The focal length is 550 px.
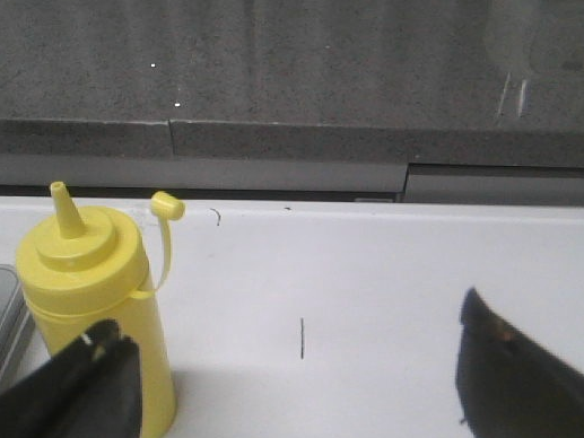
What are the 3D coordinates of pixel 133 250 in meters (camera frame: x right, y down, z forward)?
(-0.078, 0.015, 0.275)

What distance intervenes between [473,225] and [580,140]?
11.7 cm

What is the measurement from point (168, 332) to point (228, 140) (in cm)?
17.8

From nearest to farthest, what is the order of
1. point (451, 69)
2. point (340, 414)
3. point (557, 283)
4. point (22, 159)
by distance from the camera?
point (340, 414) < point (557, 283) < point (22, 159) < point (451, 69)

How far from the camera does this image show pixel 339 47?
618 mm

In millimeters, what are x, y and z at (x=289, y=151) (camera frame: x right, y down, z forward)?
(-2, -62, 512)

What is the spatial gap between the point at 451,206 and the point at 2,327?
40.8 cm

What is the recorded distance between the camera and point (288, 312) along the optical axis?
45.2 cm

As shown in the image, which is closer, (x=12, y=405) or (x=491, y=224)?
(x=12, y=405)

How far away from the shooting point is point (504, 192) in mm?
559

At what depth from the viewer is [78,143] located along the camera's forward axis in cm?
50.5

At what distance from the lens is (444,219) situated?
54.2 centimetres

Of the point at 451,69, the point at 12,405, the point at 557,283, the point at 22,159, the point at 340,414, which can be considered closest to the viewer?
the point at 12,405

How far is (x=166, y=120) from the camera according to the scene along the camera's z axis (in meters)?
0.494

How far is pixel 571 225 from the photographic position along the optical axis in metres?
0.541

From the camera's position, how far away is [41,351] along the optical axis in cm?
41.8

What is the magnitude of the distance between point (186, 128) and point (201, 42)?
171mm

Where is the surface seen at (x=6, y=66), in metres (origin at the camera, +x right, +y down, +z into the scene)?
(-0.291, -0.156, 0.564)

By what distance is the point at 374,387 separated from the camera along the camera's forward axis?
1.324ft

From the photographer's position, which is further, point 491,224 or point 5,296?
point 491,224

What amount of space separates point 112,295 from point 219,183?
0.971 ft

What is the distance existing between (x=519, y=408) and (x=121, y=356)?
0.228 feet

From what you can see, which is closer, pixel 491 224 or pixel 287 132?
pixel 287 132
